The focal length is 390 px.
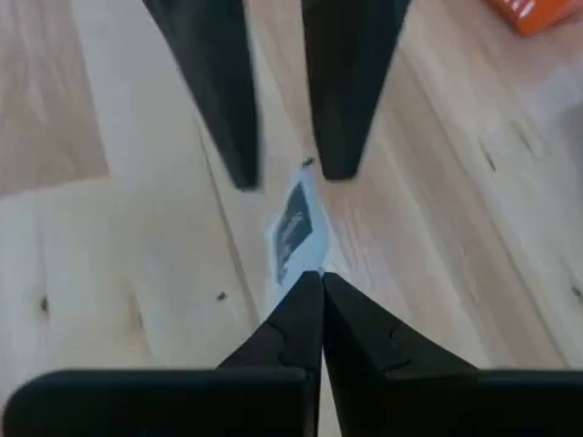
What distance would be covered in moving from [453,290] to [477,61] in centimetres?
13.8

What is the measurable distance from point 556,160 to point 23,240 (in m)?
0.26

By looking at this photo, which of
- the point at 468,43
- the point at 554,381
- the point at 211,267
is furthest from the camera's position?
the point at 468,43

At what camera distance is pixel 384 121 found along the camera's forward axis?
0.666ft

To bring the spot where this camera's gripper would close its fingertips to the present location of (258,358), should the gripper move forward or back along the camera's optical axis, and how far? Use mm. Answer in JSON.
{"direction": "back", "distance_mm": 48}

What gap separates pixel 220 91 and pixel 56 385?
6.4 cm

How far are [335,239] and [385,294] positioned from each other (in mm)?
32

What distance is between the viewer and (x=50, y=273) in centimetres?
15.4

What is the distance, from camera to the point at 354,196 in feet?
0.61

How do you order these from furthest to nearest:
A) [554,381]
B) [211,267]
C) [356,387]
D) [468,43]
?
1. [468,43]
2. [211,267]
3. [356,387]
4. [554,381]

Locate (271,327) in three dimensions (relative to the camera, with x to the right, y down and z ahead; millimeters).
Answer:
(-4, 20, 72)

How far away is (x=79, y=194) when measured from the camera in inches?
6.57

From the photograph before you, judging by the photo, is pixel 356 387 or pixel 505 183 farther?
pixel 505 183

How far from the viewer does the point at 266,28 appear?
0.21 meters

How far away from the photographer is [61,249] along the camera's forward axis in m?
0.16

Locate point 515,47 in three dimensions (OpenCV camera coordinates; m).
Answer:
(0.133, -0.102, 0.235)

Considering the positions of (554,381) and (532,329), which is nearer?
(554,381)

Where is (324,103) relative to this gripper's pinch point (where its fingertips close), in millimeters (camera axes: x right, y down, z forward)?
(-1, -46, -15)

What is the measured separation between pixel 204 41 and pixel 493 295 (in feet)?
0.53

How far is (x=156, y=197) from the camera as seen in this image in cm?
17.1

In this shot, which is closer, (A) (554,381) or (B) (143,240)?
(A) (554,381)

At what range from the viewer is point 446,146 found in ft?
0.66

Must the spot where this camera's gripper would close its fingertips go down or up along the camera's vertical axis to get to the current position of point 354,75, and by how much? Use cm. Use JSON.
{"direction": "up", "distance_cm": 5.2}

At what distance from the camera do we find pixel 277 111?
0.640ft

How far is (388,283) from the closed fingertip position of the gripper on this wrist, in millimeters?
71

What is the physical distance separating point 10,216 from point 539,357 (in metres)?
0.23

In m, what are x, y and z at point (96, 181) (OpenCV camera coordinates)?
(-0.085, -0.016, 0.170)
